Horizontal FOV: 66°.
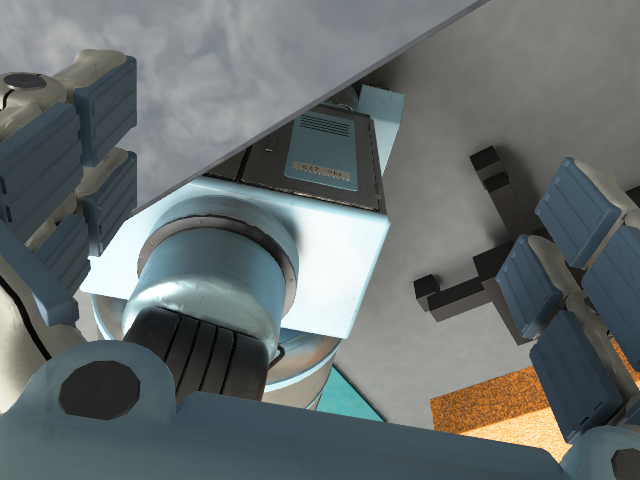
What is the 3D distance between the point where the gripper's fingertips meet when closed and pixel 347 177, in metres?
0.532

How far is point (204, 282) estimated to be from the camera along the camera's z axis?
493 mm

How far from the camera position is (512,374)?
0.808 m

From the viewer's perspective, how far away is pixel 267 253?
0.574 meters

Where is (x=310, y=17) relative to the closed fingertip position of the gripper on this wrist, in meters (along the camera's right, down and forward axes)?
(-0.013, -0.149, 0.219)

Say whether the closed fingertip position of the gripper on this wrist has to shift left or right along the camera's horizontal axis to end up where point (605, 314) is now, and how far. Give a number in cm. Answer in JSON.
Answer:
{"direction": "right", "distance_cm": 5.9}

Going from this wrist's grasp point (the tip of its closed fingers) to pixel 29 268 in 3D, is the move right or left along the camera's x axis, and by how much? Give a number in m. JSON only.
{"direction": "left", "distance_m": 0.043}

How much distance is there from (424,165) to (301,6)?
36.05 inches

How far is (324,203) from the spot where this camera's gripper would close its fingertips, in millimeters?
463

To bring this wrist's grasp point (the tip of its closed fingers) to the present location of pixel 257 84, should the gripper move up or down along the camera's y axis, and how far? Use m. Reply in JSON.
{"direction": "up", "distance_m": 0.109}

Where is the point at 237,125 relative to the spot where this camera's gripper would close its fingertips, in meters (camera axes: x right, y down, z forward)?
(-0.077, -0.081, 0.273)

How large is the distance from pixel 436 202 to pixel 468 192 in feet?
0.278

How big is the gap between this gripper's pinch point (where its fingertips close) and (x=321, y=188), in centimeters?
49.3

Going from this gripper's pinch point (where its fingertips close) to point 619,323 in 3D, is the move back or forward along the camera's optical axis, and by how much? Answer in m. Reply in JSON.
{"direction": "back", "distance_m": 0.041}

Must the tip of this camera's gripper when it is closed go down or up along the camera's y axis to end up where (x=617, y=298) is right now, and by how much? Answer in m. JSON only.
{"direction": "down", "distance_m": 0.031}

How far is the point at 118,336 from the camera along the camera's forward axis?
0.704 meters

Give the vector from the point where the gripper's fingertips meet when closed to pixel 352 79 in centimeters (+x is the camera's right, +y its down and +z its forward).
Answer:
(2.1, -11.8, 26.6)

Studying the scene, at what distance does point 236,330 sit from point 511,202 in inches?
33.06

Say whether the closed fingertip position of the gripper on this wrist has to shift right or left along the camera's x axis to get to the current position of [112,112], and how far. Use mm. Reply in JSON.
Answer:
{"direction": "left", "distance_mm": 56}

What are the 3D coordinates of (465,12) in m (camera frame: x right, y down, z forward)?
(0.113, -0.176, 0.379)
